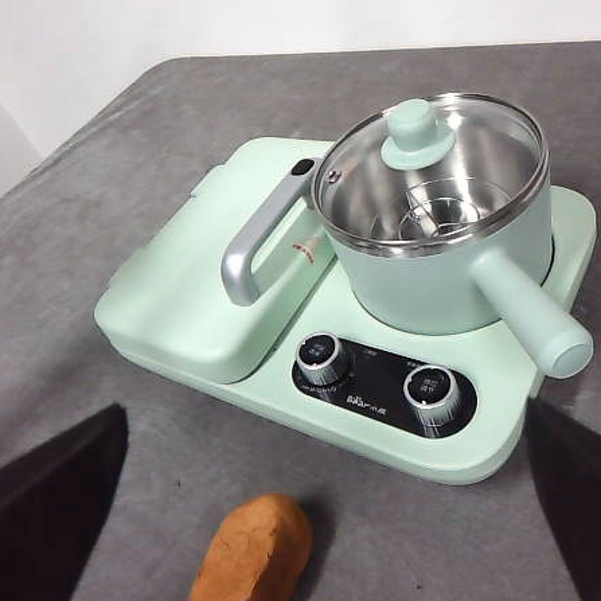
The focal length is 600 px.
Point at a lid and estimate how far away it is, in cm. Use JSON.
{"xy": [436, 171], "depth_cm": 41.2}
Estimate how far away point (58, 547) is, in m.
0.097
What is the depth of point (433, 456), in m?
0.365
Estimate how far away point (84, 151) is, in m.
0.935
